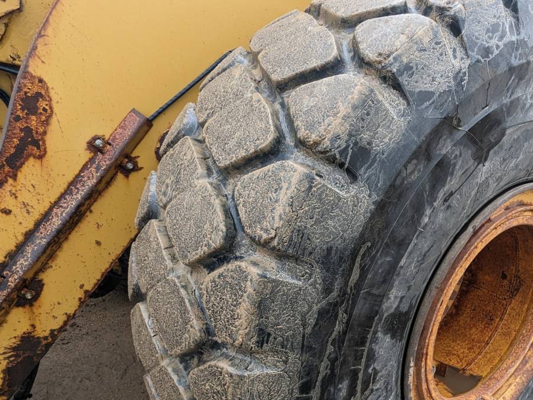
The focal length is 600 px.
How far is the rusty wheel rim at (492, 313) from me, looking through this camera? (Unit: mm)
About 1629 mm

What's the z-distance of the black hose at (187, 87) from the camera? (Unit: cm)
About 132.6 cm

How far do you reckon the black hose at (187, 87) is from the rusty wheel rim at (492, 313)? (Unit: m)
About 0.961 m

